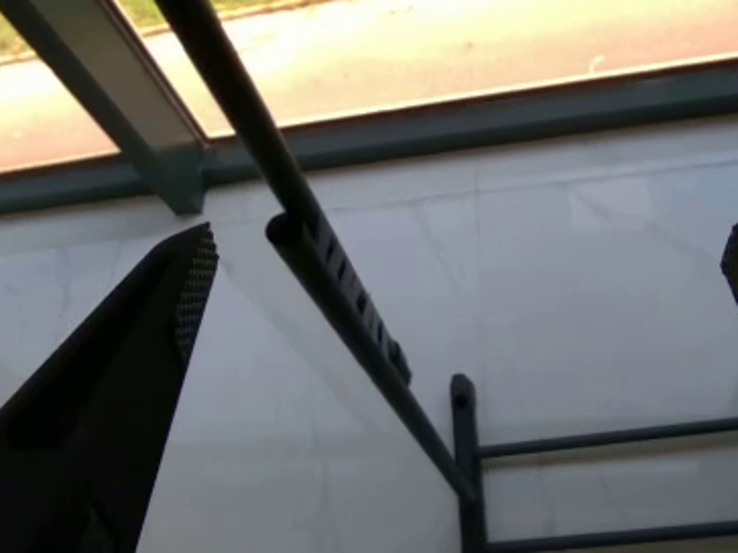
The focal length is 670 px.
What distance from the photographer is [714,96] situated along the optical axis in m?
0.967

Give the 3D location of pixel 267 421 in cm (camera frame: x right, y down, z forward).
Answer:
(-14.1, 20.4, 96.2)

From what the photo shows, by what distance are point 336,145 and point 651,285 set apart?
544 millimetres

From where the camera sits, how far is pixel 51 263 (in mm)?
1192

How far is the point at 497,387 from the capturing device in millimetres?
903

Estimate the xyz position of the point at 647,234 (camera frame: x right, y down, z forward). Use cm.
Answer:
(40.2, -6.1, 93.9)

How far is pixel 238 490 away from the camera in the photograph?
0.925m

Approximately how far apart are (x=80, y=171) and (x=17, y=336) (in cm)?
30.2

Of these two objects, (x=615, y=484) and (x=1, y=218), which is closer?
(x=615, y=484)

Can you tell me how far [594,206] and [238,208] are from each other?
1.907 ft

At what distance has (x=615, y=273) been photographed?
92.7 centimetres

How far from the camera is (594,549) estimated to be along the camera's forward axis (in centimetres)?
78.5

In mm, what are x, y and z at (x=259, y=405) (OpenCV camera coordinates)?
(-155, 184, 977)

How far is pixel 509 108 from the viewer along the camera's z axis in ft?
3.441

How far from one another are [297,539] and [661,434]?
480mm

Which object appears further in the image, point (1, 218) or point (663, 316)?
point (1, 218)

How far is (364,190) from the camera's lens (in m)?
1.097

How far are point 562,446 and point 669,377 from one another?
168mm

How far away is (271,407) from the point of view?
3.186 ft

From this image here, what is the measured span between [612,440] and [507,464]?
13.6cm
